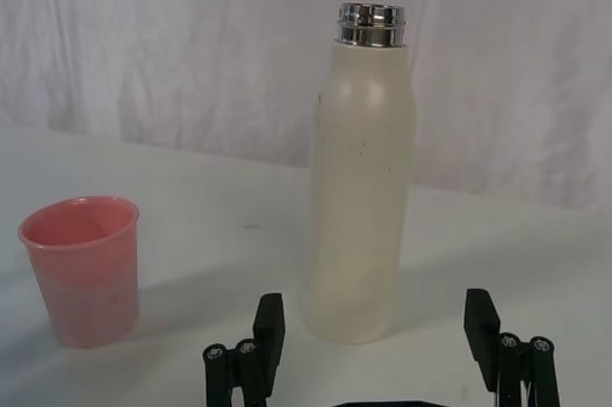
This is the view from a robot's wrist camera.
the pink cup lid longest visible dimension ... 3.9 inches
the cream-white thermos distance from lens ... 11.0 inches
